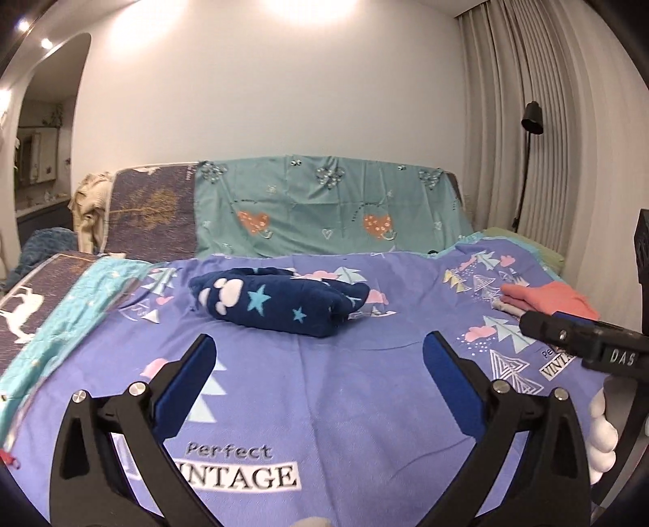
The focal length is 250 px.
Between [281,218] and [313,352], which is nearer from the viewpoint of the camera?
[313,352]

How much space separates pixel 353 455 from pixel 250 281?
1.259ft

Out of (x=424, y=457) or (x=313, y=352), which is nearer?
(x=424, y=457)

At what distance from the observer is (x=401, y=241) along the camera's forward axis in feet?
3.862

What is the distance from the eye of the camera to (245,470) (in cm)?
19.4

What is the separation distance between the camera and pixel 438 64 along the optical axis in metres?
1.185

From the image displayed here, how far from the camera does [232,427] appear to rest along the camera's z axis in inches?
9.79

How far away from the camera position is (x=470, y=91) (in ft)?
4.028

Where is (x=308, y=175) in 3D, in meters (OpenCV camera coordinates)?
(-0.062, -0.421, 1.134)

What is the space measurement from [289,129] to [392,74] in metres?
0.777

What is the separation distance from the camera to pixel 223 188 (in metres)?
1.076

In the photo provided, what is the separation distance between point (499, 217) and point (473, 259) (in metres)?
0.702

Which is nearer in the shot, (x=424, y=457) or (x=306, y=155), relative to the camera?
(x=424, y=457)

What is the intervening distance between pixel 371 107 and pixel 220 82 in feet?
2.841

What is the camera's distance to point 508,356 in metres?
0.352

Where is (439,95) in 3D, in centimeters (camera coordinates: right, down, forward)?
(80.1, -114.6, 127.8)

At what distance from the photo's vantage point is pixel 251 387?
318mm

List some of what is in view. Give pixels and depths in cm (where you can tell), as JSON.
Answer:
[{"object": "purple printed sheet", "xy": [324, 405], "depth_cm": 29.4}, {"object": "navy garment", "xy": [279, 302], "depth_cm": 44.4}, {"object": "curtain", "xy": [526, 97]}]
